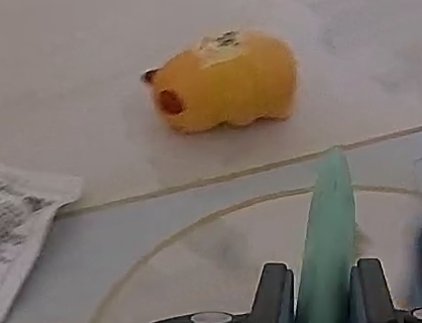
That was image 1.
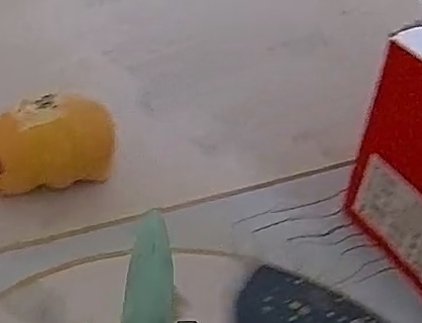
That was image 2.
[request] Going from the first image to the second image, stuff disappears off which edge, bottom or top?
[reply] bottom
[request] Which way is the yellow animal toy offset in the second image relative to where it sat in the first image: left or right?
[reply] left
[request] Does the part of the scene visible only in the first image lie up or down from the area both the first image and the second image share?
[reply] down
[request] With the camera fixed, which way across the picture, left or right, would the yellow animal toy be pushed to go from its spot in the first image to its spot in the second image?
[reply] left
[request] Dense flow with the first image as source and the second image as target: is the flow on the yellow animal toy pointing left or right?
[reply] left
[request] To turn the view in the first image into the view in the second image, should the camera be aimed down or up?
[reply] up
